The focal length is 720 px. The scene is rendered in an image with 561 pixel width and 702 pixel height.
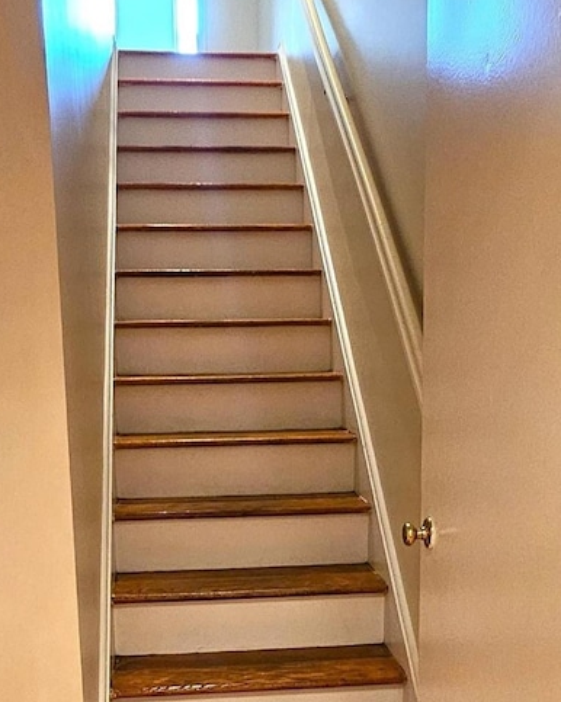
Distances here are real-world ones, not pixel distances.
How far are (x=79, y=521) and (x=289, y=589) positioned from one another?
29.1 inches

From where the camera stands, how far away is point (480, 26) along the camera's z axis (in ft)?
3.70

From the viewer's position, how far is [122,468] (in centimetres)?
222

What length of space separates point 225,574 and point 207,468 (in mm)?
362

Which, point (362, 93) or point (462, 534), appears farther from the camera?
point (362, 93)

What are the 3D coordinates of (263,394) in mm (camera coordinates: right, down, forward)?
(-59, 154, 2472)

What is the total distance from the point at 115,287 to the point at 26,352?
4.39ft

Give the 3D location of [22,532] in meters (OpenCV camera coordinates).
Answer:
(-0.50, 0.35, 1.36)

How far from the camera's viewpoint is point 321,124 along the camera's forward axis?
117 inches

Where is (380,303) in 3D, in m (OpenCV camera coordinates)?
(0.29, -0.14, 2.15)

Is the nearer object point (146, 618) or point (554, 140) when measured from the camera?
point (554, 140)

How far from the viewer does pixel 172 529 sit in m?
2.09

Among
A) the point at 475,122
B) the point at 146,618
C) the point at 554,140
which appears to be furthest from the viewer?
the point at 146,618

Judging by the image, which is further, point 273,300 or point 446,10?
point 273,300

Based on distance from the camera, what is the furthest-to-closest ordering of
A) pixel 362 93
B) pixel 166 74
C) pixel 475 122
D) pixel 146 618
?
1. pixel 166 74
2. pixel 362 93
3. pixel 146 618
4. pixel 475 122

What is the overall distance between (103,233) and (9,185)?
39.5 inches

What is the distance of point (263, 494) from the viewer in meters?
2.30

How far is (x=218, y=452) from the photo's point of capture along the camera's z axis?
90.0 inches

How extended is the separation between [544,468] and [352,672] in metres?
1.16

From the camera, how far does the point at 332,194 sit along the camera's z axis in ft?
9.18

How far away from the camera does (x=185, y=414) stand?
243 cm

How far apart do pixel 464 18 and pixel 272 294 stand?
1.65 metres

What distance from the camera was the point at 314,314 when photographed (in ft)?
9.18
